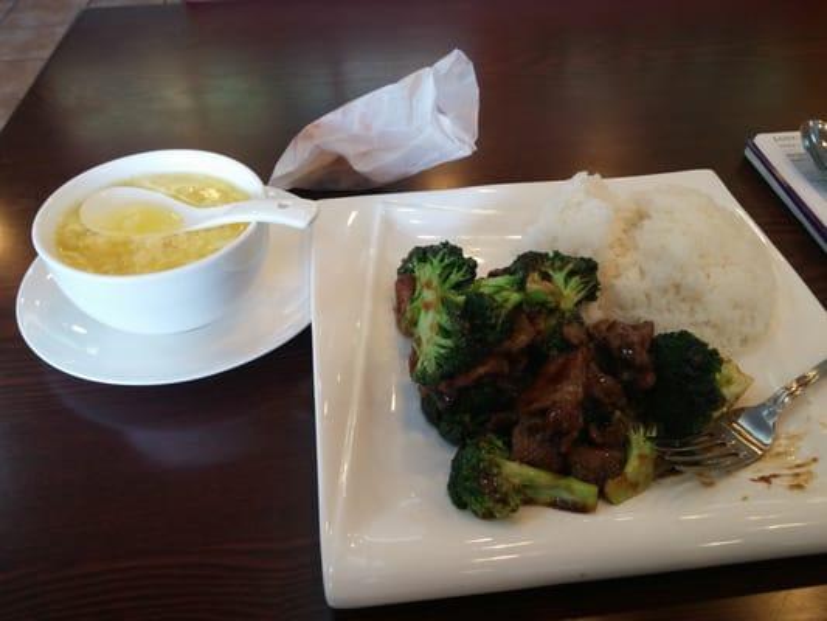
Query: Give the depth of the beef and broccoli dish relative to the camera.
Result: about 0.46 metres
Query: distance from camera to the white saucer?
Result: about 0.51 metres
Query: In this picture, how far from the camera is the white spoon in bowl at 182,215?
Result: about 0.53 metres
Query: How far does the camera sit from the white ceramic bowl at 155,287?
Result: about 0.48 metres
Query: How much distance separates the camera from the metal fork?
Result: about 0.46 metres
